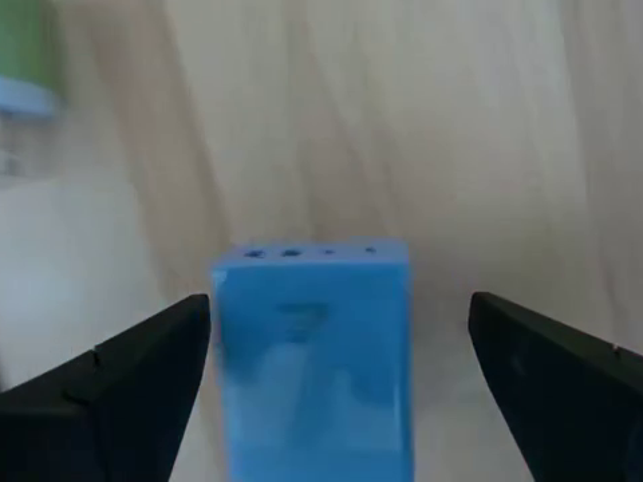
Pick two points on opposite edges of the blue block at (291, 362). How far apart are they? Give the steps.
Real size ~ 4.2 cm
Edge pixels: (220, 364), (409, 360)
Size in the image = sqrt((409 - 220)**2 + (364 - 360)**2) = 189 px
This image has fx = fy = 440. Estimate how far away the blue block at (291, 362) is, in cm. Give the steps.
Depth = focal length * real size / size in the image = 440 * 4.2 / 189 = 9.8 cm
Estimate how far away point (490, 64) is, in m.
0.11
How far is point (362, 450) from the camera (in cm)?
9.8
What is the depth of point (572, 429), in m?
0.07
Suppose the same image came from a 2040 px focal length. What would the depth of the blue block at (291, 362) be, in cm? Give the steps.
Depth = focal length * real size / size in the image = 2040 * 4.2 / 189 = 45.3 cm
